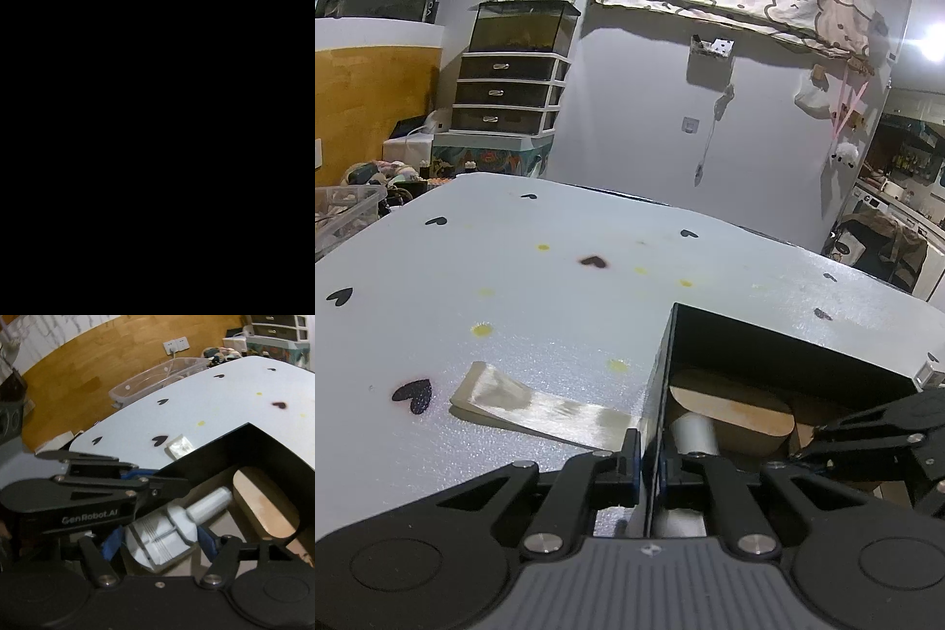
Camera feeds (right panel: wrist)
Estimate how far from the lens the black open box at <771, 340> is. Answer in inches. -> Looks like 8.5 inches.
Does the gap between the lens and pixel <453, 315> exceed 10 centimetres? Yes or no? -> yes
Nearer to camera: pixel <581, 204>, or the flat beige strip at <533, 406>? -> The flat beige strip at <533, 406> is in front.
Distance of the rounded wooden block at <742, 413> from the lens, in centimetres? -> Roughly 20.9 centimetres.
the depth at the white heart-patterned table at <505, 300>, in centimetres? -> 29.8 centimetres from the camera.
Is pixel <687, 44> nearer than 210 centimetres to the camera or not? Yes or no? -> yes
